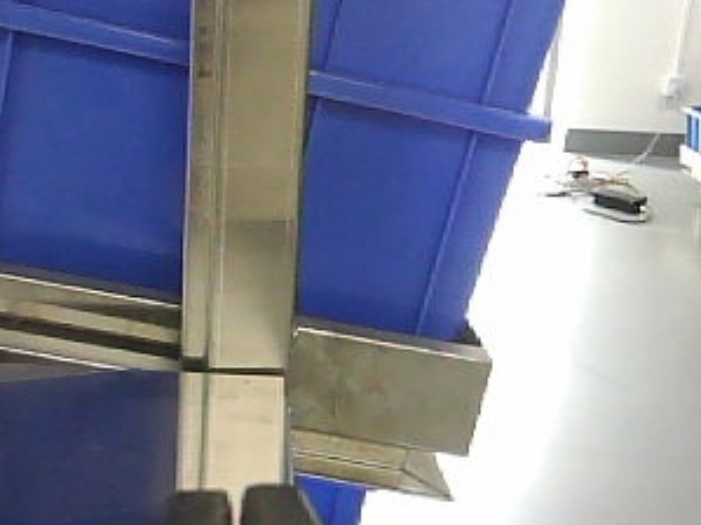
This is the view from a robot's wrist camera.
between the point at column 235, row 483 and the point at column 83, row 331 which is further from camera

the point at column 83, row 331

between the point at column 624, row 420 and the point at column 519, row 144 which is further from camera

the point at column 624, row 420

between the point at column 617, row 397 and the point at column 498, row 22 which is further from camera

the point at column 617, row 397

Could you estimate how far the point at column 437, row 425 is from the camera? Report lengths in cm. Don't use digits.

seventy-three centimetres

